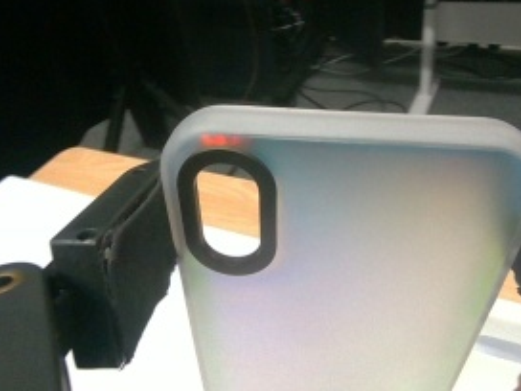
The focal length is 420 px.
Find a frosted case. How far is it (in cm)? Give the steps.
Position in the image: (359, 255)
Edge pixels: (177, 248), (520, 248)
Size in pixels = 520 − 177 = 343 px
Actual size ≈ 6.5 cm
Depth = focal length × actual size ÷ size in pixels = 420 × 6.5 ÷ 343 = 8.0 cm
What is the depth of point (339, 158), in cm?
7.0
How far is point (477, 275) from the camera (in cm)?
8.1
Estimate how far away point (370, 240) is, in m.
0.078
